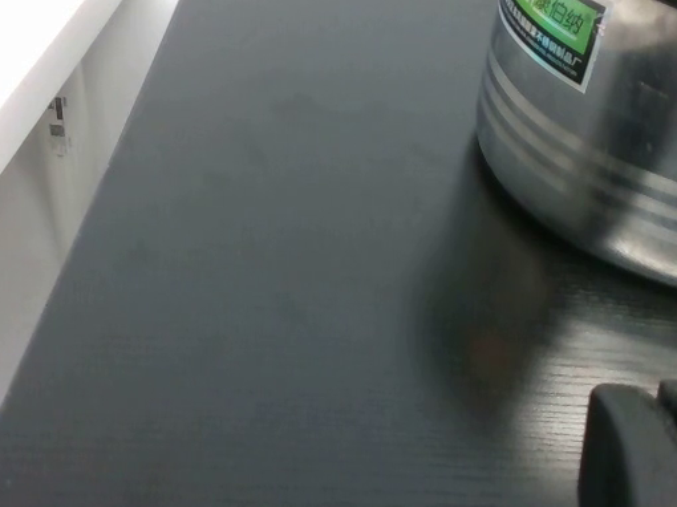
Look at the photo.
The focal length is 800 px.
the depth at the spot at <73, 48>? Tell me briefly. Looks like 0.540m.
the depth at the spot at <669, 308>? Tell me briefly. Looks like 0.333m.
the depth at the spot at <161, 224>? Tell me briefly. Looks like 0.345m.
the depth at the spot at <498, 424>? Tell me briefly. Looks like 0.281m.
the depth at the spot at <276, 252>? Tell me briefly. Looks like 0.336m.
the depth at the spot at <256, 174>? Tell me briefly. Looks like 0.376m.
